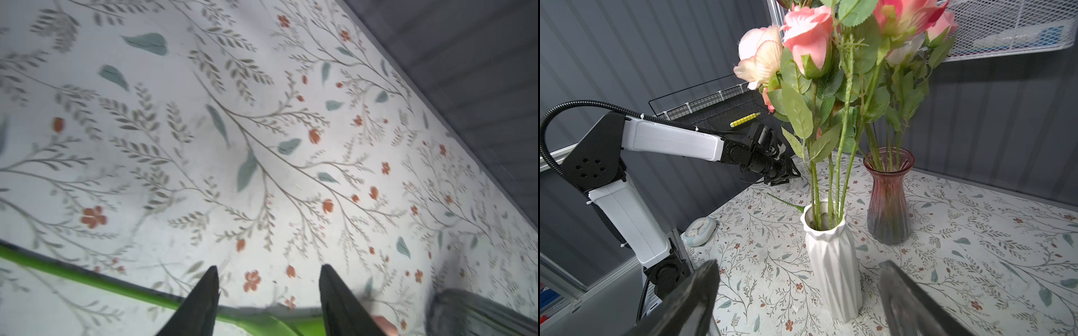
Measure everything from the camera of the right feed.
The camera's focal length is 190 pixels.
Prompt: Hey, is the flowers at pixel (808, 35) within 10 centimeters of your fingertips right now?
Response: no

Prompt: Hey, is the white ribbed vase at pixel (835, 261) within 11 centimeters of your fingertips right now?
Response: no

